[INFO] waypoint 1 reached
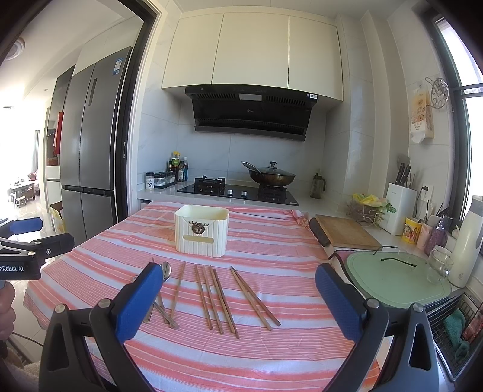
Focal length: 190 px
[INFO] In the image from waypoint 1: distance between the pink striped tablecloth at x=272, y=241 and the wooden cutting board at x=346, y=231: 316mm.
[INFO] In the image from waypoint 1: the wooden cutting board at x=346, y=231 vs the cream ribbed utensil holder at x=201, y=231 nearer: The cream ribbed utensil holder.
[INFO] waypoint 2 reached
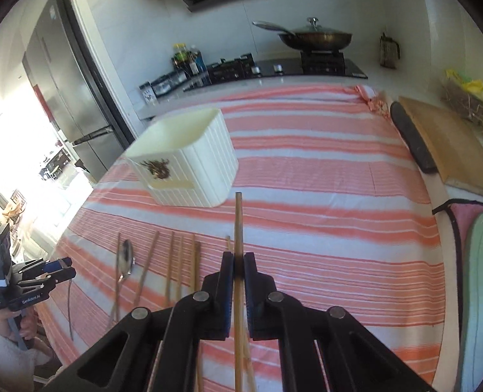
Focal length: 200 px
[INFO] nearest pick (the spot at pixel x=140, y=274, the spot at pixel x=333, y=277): The spot at pixel x=333, y=277.
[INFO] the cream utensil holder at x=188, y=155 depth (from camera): 256mm.
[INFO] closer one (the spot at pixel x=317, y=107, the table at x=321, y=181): The table at x=321, y=181.
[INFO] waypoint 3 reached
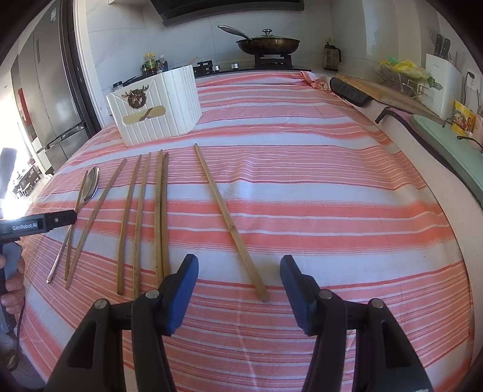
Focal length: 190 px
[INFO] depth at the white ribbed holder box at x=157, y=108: 265mm.
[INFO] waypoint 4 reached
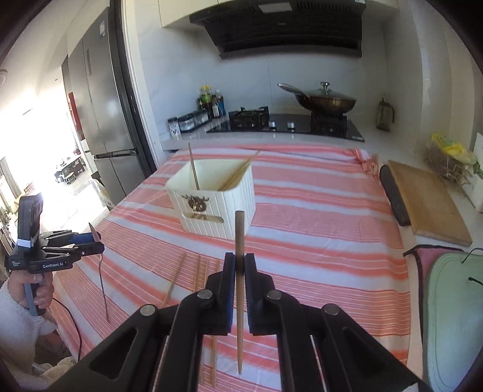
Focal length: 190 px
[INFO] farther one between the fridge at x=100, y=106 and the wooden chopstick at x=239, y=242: The fridge.
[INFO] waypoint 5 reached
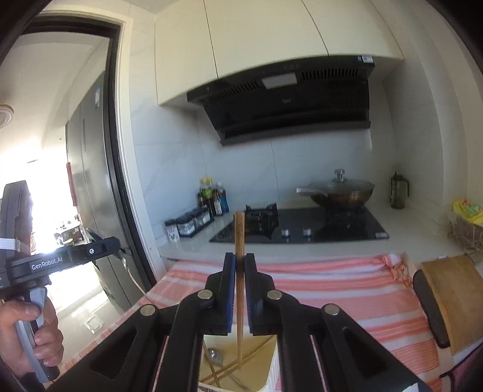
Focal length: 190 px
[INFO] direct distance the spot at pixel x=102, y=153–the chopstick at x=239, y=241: 1005mm.
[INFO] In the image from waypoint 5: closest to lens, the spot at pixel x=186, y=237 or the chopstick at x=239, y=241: The chopstick at x=239, y=241.
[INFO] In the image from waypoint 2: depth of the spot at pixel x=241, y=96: 602mm.
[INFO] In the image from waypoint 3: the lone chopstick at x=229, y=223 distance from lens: 156mm.
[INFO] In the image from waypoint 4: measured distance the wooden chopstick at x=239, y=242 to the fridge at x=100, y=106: 1368mm.
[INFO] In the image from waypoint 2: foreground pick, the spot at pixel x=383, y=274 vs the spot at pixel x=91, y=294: The spot at pixel x=383, y=274.
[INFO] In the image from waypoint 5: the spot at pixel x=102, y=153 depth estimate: 754mm.
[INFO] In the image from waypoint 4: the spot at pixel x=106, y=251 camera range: 400mm.
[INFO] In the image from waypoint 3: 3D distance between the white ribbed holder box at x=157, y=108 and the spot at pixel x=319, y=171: 275mm.
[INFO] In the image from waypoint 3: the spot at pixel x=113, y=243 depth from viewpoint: 154mm.
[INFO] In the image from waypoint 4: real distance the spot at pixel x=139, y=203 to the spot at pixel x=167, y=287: 347mm.
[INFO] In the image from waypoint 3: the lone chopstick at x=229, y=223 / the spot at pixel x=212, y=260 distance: 36mm.
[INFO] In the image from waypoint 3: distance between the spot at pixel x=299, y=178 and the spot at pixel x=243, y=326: 151mm.
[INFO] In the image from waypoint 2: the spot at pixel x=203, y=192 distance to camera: 306mm.
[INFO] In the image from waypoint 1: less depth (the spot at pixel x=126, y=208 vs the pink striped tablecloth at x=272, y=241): The pink striped tablecloth at x=272, y=241.
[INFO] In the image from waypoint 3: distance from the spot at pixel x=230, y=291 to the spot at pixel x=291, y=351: 59mm.
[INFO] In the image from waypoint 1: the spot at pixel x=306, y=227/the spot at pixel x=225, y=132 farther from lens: The spot at pixel x=225, y=132.
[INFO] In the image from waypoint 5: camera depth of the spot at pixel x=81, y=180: 967mm.
